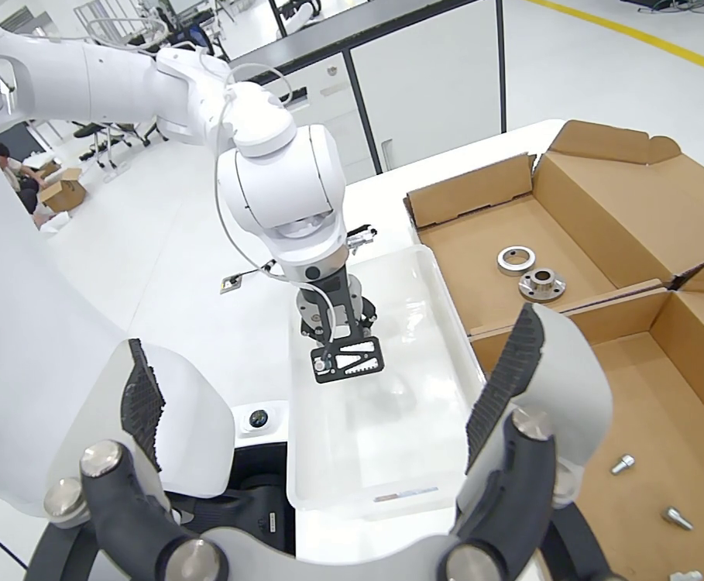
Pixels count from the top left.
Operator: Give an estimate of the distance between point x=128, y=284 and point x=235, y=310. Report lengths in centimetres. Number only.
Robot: 110
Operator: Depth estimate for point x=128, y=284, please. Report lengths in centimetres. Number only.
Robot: 246
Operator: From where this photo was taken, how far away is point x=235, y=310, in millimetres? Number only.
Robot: 1879
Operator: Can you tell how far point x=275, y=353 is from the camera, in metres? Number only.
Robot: 1.58
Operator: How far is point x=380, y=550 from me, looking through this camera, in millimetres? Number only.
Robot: 343
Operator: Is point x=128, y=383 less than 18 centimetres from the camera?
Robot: Yes.
